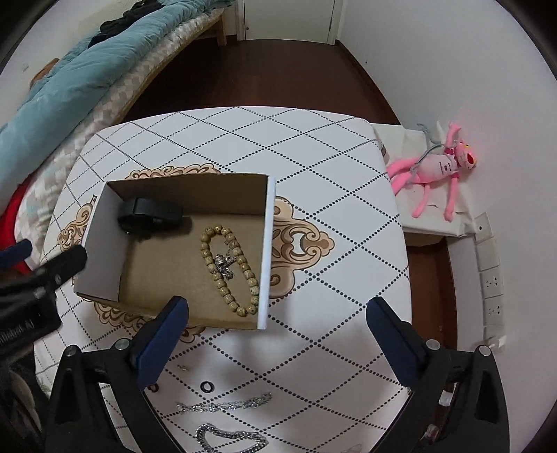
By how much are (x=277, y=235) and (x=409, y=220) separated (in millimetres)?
475

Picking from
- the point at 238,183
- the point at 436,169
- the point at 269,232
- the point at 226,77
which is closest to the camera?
the point at 269,232

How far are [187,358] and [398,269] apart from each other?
0.822 ft

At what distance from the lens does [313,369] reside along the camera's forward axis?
0.597ft

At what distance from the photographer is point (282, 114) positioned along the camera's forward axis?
0.989 ft

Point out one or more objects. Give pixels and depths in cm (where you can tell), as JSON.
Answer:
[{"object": "beaded wooden bracelet", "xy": [228, 268]}, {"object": "black watch", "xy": [151, 216], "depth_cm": 18.6}, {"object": "pink plush toy", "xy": [434, 167], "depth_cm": 52.6}, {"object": "open cardboard box", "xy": [268, 244], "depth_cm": 15.0}]

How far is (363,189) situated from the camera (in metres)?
0.26

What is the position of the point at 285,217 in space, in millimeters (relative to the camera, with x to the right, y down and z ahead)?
(9, -22, 238)

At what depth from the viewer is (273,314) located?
7.92 inches

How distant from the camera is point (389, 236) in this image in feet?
0.77

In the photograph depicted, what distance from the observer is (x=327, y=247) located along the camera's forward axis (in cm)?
22.7

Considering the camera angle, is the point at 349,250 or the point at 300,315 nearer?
the point at 300,315

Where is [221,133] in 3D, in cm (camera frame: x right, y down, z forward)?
(-8.0, -15.1, 28.3)

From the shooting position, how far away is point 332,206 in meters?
0.24

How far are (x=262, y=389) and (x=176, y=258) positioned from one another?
163 millimetres

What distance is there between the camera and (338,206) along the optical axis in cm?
24.6

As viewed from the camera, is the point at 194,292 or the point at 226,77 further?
the point at 226,77

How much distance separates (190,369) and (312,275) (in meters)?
0.16
